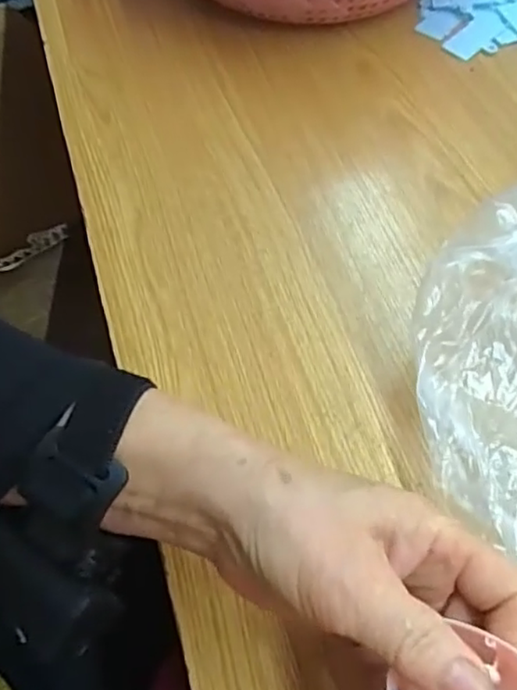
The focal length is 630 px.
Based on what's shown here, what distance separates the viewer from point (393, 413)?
0.328m

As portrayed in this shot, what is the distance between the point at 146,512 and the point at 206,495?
30mm

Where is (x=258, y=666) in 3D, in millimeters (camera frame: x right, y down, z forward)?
(3, 139, 272)

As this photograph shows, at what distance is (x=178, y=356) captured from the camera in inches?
14.26

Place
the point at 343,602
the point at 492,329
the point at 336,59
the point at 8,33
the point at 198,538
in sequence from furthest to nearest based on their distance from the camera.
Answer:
the point at 8,33 > the point at 336,59 > the point at 492,329 > the point at 198,538 > the point at 343,602

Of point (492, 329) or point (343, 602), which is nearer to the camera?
point (343, 602)

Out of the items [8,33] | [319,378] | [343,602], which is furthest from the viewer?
[8,33]

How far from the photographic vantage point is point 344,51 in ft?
1.668

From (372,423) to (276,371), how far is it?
6.1cm

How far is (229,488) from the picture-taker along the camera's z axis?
22.5 centimetres

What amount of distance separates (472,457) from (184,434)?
13.0cm

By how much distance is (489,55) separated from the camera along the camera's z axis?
487 millimetres

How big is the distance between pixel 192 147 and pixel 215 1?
0.166 metres

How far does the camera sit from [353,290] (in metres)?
0.373

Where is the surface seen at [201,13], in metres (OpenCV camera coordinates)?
(-0.044, -0.283, 0.548)

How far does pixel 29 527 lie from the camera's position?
26.3 centimetres

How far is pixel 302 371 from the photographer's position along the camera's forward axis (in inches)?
13.64

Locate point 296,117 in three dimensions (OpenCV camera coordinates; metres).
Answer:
(0.032, -0.170, 0.468)

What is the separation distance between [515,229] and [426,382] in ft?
0.281

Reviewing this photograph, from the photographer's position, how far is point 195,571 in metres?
0.297

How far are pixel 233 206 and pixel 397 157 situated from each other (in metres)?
0.122

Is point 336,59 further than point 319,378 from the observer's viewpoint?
Yes
